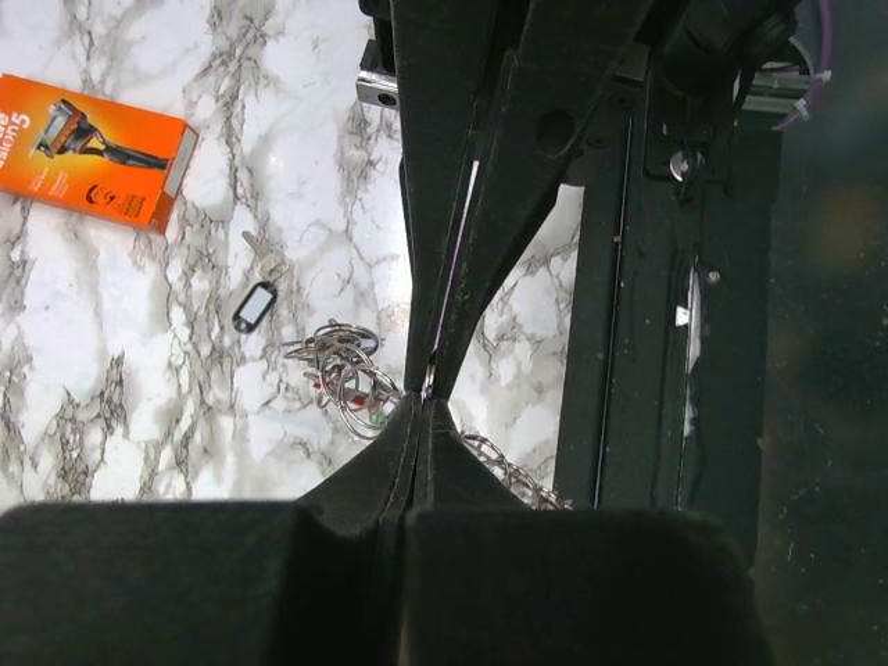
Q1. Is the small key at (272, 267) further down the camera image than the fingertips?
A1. no

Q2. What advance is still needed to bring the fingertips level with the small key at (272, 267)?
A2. 26.8cm

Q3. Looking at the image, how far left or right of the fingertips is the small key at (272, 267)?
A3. left: 14.5cm

